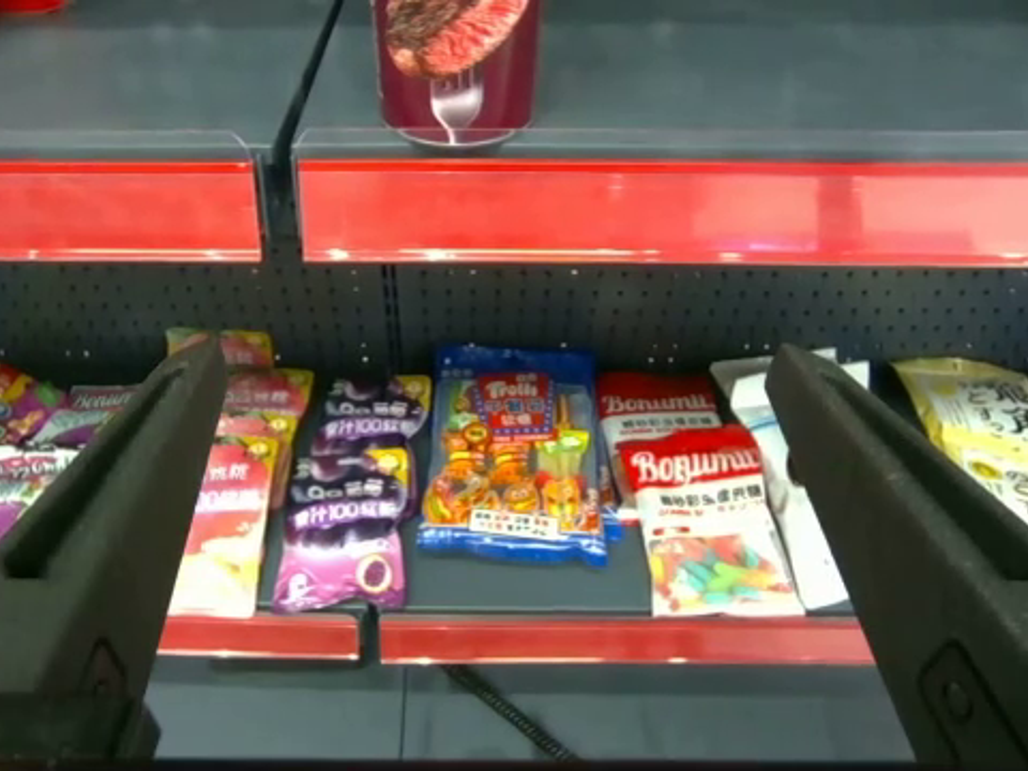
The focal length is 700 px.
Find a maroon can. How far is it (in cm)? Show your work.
Location: (457, 43)
Opposite edges: (380, 73), (534, 73)
Span in pixels = 534 − 380 = 154 px
True span ≈ 6.1 cm
Distance from the camera = focal length × true span / span in pixels = 700 × 6.1 / 154 = 27.7 cm
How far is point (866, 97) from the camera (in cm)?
31.1
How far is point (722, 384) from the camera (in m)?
0.72
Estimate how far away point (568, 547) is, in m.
0.60
